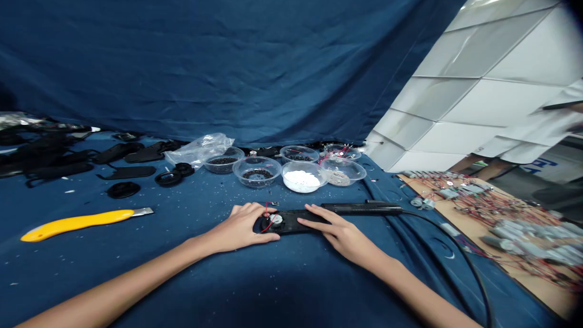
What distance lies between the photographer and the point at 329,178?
1.644ft

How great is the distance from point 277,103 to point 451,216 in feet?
2.15

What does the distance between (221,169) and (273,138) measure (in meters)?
0.23

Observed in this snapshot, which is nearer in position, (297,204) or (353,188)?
(297,204)

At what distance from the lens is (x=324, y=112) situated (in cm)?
52.6

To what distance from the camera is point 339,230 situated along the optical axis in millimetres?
270

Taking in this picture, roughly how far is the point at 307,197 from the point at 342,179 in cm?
15.5

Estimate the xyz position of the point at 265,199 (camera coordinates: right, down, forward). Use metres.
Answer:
(-0.068, 0.126, 0.391)

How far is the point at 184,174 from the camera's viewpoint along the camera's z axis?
1.374 feet

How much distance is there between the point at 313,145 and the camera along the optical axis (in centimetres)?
72.0

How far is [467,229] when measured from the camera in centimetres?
42.3

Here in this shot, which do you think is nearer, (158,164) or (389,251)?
(389,251)

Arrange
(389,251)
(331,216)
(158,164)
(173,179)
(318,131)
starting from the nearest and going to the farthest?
1. (331,216)
2. (389,251)
3. (173,179)
4. (158,164)
5. (318,131)

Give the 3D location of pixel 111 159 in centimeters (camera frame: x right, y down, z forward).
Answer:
(-56.6, -1.9, 41.5)

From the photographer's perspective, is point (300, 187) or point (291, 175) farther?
point (291, 175)

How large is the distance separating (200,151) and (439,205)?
777 millimetres

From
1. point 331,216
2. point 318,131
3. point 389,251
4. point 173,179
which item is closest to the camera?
point 331,216

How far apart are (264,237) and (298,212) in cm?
10.1

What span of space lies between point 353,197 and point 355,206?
0.08 meters

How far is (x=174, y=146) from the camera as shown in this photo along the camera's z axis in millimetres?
505

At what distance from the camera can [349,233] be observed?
26.6cm

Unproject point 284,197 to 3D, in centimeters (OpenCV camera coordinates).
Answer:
(-2.0, 12.3, 40.8)

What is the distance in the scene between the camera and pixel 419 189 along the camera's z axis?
544 millimetres
